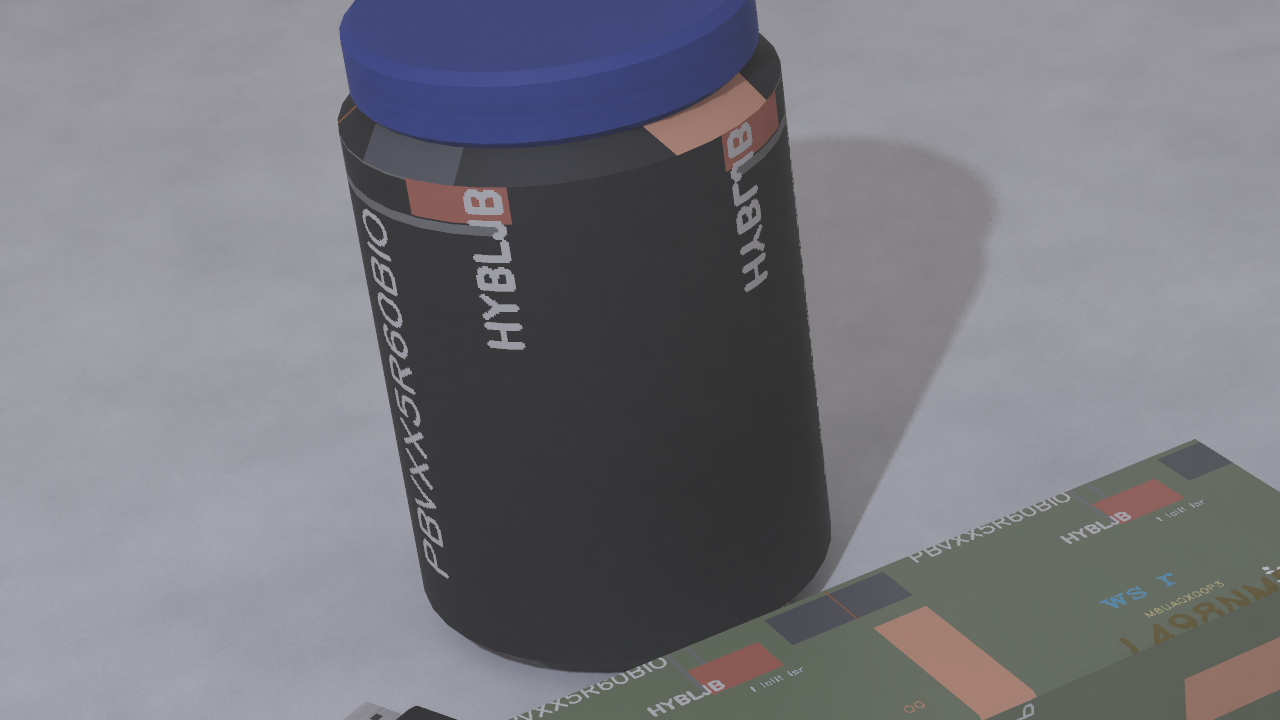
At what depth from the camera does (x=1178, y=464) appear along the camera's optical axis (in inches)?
22.11

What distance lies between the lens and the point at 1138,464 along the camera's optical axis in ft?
1.848

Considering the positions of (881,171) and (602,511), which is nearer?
(602,511)

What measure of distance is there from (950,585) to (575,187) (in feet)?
0.319

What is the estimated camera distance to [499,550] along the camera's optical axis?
57.5cm

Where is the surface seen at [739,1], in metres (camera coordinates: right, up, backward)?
(0.018, 0.065, -0.547)

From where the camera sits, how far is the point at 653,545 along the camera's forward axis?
1.866 ft

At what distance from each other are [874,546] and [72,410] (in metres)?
0.208

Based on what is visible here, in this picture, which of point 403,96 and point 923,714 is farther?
point 403,96

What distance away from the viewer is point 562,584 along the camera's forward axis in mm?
573

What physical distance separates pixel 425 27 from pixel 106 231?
0.271m

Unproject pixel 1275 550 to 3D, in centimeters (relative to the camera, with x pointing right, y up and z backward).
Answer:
(11.2, -3.4, -53.2)

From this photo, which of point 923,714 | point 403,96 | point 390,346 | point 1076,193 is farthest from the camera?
point 1076,193

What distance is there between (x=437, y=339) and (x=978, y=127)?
0.891 ft

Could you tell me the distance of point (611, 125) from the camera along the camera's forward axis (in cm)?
53.2

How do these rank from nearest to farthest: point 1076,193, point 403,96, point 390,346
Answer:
1. point 403,96
2. point 390,346
3. point 1076,193

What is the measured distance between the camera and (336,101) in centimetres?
86.0

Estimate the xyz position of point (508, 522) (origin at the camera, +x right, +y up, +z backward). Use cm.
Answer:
(-2.5, -3.1, -57.0)

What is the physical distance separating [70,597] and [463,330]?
0.445ft

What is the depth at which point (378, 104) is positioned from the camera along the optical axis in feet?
1.788

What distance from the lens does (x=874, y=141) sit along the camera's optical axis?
0.791m

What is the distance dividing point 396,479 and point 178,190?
0.184 metres
